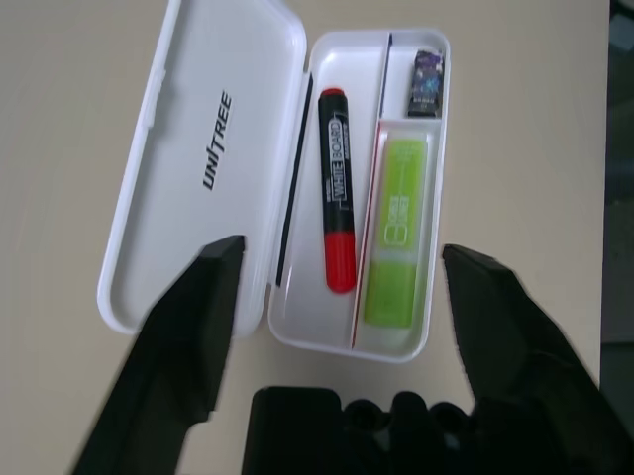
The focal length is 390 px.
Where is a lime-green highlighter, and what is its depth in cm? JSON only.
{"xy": [390, 292], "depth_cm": 20.8}
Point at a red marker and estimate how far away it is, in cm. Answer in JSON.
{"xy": [333, 103], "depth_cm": 23.7}
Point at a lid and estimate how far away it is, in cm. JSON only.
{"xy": [214, 134], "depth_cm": 20.4}
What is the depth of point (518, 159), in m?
0.220
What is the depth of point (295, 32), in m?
0.246
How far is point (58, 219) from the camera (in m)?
0.282
